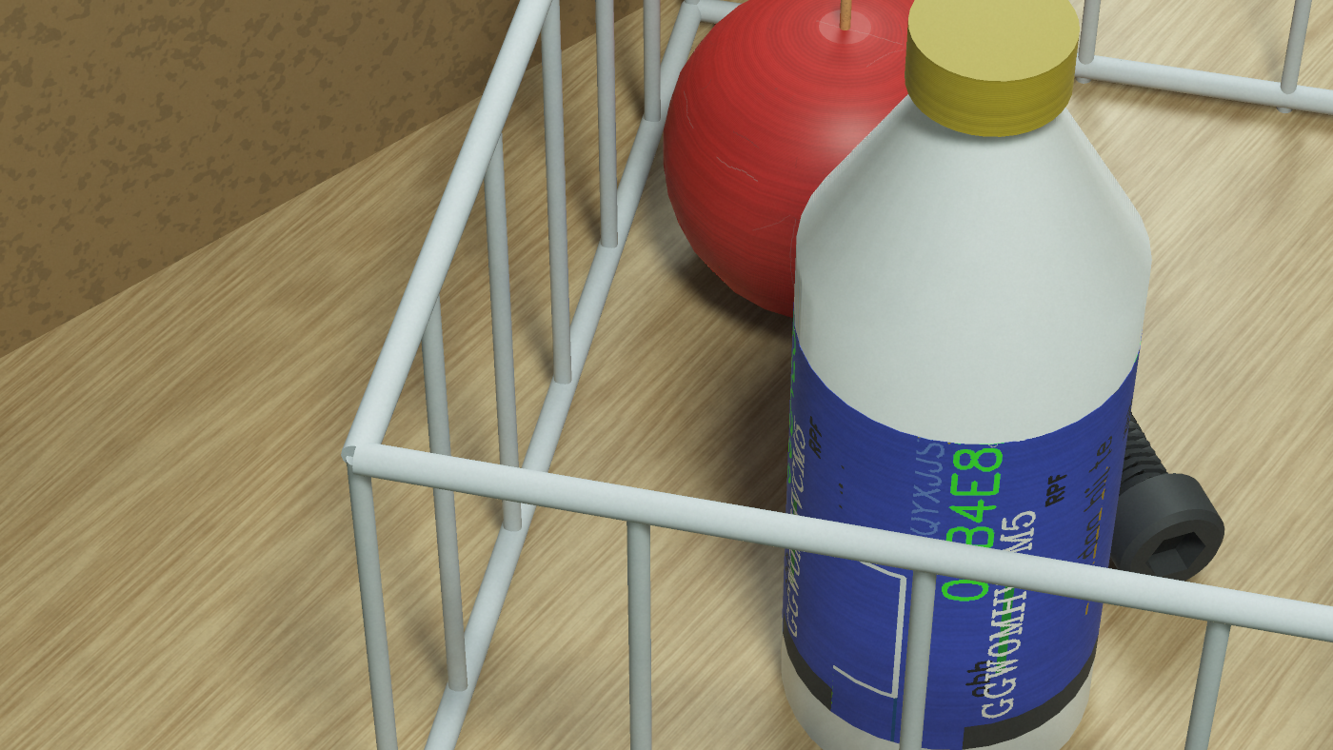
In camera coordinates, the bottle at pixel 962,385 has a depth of 24.0 inches.
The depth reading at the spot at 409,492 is 29.8 inches.
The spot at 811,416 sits 25.3 inches from the camera.
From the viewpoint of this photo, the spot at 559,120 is 28.0 inches away.
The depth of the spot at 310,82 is 31.6 inches.
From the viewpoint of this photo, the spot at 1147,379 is 30.7 inches away.
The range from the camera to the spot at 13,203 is 29.9 inches.
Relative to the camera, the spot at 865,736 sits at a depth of 27.3 inches.
